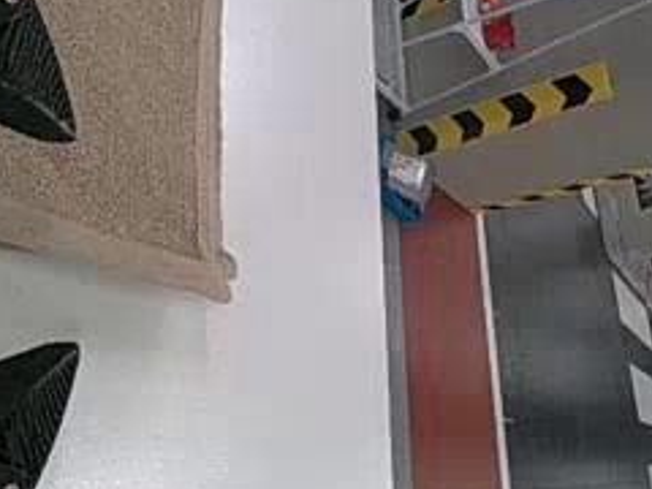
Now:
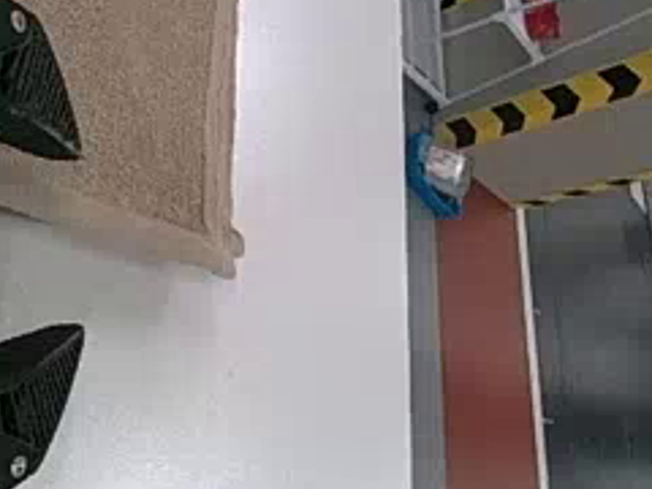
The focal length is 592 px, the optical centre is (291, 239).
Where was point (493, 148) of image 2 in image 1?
[453, 154]
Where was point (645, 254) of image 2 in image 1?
[596, 256]
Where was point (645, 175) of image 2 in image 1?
[596, 180]
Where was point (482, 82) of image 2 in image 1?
[442, 91]
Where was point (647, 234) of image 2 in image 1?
[599, 238]
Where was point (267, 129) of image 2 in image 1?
[250, 132]
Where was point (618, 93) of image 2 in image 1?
[571, 102]
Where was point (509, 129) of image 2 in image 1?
[468, 136]
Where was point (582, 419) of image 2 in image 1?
[542, 419]
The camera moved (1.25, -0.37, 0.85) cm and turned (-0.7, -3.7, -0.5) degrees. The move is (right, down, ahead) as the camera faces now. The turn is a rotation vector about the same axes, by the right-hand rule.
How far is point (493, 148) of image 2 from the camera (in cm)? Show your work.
Same point in image 1: (453, 154)
Lens distortion: small
Corrected for the turn = (453, 154) rotated by (0.7, 3.7, 0.5) degrees = (496, 146)
Disparity in x = 496 − 493 = 3 px, too small to triangulate
Depth ≈ 238.3 cm
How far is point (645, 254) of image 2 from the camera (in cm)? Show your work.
Same point in image 1: (596, 256)
Lens distortion: small
Corrected for the turn = (596, 256) rotated by (0.7, 3.7, 0.5) degrees = (646, 252)
Disparity in y = 252 − 254 = -2 px, too small to triangulate
Depth ≈ 548.4 cm
